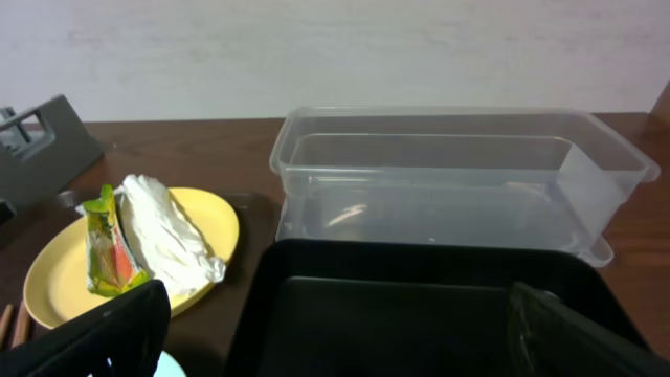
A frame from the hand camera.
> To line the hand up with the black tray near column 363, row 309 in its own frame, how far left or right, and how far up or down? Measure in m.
0.026 m to the right / 0.143 m down
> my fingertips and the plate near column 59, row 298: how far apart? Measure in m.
About 0.322 m
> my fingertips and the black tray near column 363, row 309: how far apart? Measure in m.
About 0.207 m
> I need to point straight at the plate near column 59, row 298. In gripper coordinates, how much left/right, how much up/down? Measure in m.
0.243 m to the left / 0.143 m down
